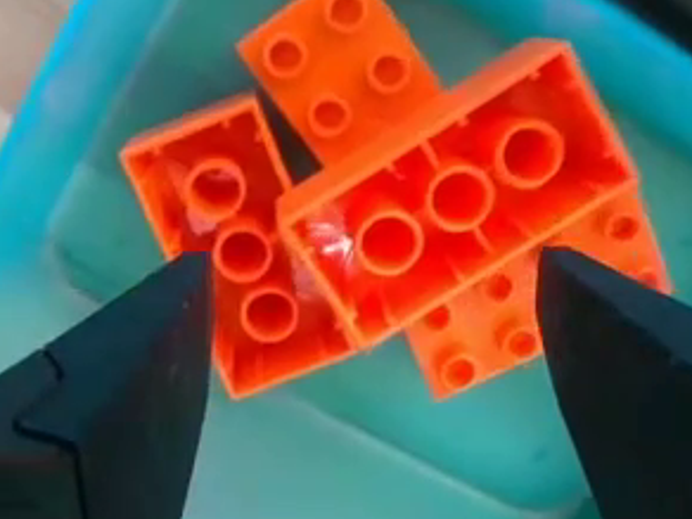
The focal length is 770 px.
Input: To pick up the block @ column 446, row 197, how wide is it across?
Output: approximately 3.5 centimetres
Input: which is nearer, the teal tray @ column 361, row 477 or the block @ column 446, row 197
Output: the block
